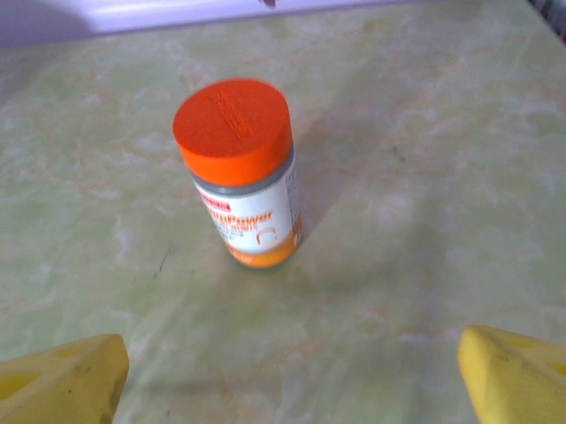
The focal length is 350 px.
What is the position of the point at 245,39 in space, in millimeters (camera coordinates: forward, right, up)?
(378, -44, 192)

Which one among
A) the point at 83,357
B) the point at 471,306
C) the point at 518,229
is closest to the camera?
the point at 83,357

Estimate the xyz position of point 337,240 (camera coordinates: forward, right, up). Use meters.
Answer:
(0.234, 0.035, -0.019)

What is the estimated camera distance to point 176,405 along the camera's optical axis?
0.613ft

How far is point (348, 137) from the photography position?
28.6 cm

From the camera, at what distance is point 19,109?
0.34m

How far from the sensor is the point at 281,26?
0.39 m

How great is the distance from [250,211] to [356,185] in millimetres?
116

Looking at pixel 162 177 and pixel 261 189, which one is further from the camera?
pixel 162 177

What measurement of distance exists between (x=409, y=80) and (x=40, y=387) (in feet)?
1.11

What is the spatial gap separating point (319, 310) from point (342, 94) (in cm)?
20.1

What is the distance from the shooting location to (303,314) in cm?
20.9

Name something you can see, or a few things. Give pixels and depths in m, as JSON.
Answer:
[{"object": "orange-capped pill bottle", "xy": [238, 167], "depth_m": 0.142}]

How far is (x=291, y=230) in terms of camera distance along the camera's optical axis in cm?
20.5

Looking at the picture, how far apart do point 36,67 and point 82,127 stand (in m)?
0.14

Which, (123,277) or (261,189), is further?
(123,277)

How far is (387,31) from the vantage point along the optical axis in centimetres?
36.6

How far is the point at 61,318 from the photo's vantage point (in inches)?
8.62
